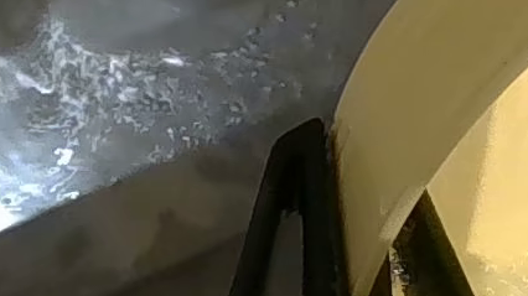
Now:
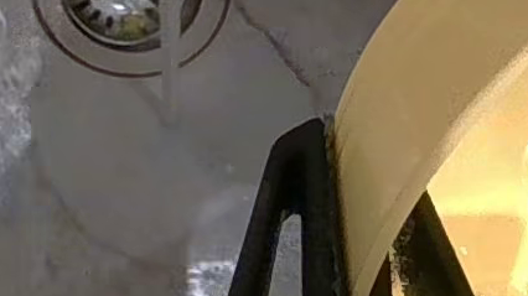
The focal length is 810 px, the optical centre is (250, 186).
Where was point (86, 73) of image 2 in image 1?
out of view
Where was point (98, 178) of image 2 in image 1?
out of view
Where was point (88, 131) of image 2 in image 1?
out of view
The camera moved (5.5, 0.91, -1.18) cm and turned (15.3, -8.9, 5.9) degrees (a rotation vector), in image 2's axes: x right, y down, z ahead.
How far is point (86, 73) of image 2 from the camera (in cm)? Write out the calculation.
In image 1: out of view, so can't triangulate
Depth ~ 49.9 cm
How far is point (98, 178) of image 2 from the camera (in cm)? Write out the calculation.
In image 1: out of view, so can't triangulate
Depth ~ 48.6 cm
